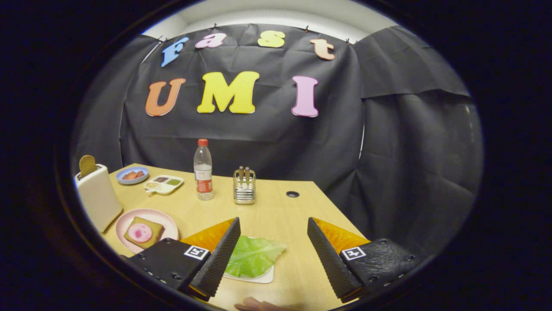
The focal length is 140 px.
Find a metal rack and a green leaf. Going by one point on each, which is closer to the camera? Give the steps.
Metal rack: at (244, 186), depth ≈ 44.3 cm
Green leaf: at (252, 255), depth ≈ 20.5 cm
Compare the depths: 20.5 < 44.3
Answer: green leaf
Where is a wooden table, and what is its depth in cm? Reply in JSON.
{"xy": [276, 216], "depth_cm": 39.3}
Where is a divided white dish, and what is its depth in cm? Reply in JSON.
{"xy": [164, 184], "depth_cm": 42.2}
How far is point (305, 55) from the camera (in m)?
0.700
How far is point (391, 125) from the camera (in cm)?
58.6
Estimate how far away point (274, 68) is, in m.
0.705
